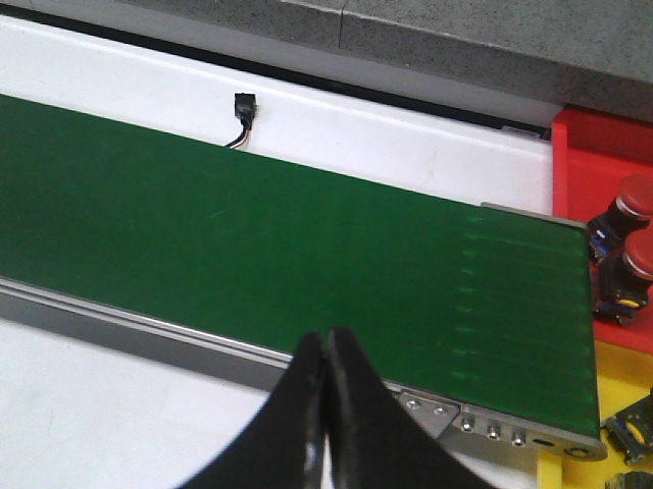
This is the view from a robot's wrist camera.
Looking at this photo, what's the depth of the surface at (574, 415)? 10.9 inches
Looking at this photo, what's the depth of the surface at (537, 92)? 18.2 inches
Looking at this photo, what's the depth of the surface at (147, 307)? 11.9 inches
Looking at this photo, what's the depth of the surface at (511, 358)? 11.6 inches
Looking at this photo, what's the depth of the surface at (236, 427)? 13.0 inches
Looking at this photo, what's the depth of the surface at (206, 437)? 12.9 inches
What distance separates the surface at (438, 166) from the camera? 18.9 inches
